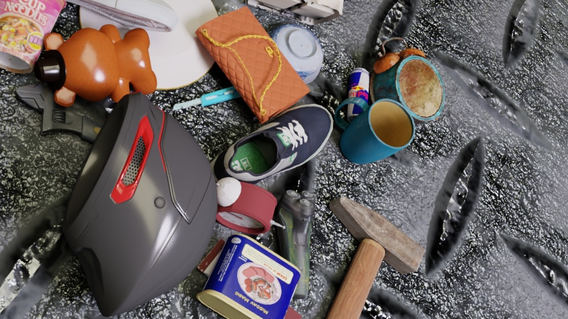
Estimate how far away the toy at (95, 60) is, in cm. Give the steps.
Edge pixels: (34, 73), (149, 56)
Actual size across the view: about 16.0 cm
Size in pixels = sqrt((149 - 34)^2 + (73 - 56)^2) = 116 px
Focal length: about 620 px
Depth = focal length * actual size / size in pixels = 620 * 16.0 / 116 = 85.5 cm
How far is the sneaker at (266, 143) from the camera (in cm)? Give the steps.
Edge pixels: (217, 178), (329, 112)
Actual size across the view: about 19.4 cm
Size in pixels = sqrt((329 - 217)^2 + (178 - 112)^2) = 130 px
Depth = focal length * actual size / size in pixels = 620 * 19.4 / 130 = 92.5 cm
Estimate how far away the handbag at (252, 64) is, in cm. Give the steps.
Edge pixels: (218, 16), (286, 109)
Actual size across the view: about 17.9 cm
Size in pixels = sqrt((286 - 218)^2 + (109 - 16)^2) = 115 px
Depth = focal length * actual size / size in pixels = 620 * 17.9 / 115 = 96.5 cm
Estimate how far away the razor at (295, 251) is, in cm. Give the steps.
Edge pixels: (302, 191), (294, 298)
Actual size across the view: about 15.3 cm
Size in pixels = sqrt((302 - 294)^2 + (298 - 191)^2) = 107 px
Depth = focal length * actual size / size in pixels = 620 * 15.3 / 107 = 88.7 cm
